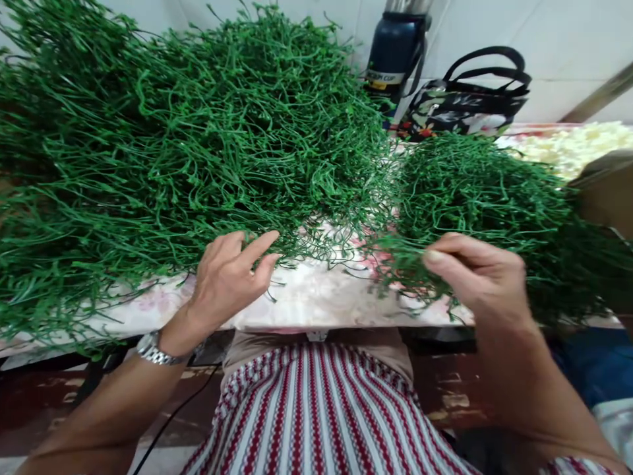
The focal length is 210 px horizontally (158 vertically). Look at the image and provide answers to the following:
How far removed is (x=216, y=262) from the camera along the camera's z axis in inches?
8.45

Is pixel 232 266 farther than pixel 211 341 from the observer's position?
No

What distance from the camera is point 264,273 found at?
0.234 metres

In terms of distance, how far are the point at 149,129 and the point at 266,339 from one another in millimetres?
522

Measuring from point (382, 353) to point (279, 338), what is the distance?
0.208 m

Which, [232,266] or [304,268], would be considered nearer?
[232,266]

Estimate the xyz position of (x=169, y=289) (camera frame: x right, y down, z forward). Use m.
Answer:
(-0.215, 0.101, 0.307)

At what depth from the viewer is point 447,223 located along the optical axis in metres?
0.289

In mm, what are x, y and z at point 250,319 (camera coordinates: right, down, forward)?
(-89, 146, 284)

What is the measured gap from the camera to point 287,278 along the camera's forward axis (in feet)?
1.043

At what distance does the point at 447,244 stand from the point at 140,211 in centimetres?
39.4

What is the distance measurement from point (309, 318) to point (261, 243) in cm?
15.7

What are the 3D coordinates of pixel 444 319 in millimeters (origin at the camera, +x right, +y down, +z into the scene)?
(176, 149, 289)

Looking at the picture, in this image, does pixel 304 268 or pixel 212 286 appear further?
pixel 304 268

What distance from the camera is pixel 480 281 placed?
164mm

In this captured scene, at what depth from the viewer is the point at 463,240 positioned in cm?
17.7

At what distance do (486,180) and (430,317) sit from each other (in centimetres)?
25.6

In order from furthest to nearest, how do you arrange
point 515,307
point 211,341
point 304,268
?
point 211,341 > point 304,268 > point 515,307

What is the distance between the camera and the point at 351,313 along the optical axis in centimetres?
29.3

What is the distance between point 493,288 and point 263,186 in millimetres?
325

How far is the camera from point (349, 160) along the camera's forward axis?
0.317 meters

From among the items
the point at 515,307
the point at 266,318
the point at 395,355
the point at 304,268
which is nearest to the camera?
the point at 515,307

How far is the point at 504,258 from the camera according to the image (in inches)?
6.64
